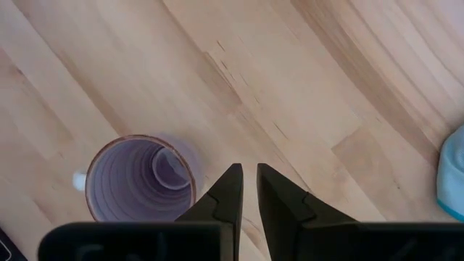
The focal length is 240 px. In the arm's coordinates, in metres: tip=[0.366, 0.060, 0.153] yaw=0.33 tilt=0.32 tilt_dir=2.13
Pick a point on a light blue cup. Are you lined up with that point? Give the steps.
Light blue cup: pixel (450, 177)
Where the gripper would land: (250, 141)
Error right in the image ~ 0.220 m
Error up in the image ~ -0.036 m
Image right, in the arm's axes = (cos(yaw), sin(yaw)) = (cos(0.33), sin(0.33)) = (0.946, 0.324)
Image up, in the arm's axes = (-sin(yaw), cos(yaw)) = (-0.324, 0.946)
Move = error right * image right + error up * image up = 0.220 * (0.946, 0.324) + (-0.036) * (-0.324, 0.946) = (0.220, 0.037) m
New position = tip + move = (0.366, 0.060) + (0.220, 0.037) = (0.586, 0.097) m
Distance to move = sqrt(0.220**2 + 0.037**2) = 0.223 m
Lined up (within 0.02 m)? 0.223 >= 0.02, so no
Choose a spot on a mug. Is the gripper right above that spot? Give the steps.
Mug: pixel (141, 184)
Where the gripper would land: (250, 141)
Error right in the image ~ -0.113 m
Error up in the image ~ -0.044 m
Image right, in the arm's axes = (cos(yaw), sin(yaw)) = (cos(0.33), sin(0.33)) = (0.946, 0.324)
Image up, in the arm's axes = (-sin(yaw), cos(yaw)) = (-0.324, 0.946)
Move = error right * image right + error up * image up = -0.113 * (0.946, 0.324) + (-0.044) * (-0.324, 0.946) = (-0.093, -0.078) m
New position = tip + move = (0.366, 0.060) + (-0.093, -0.078) = (0.273, -0.018) m
Distance to move = sqrt((-0.093)**2 + (-0.078)**2) = 0.121 m
Lined up (within 0.02 m)? 0.121 >= 0.02, so no
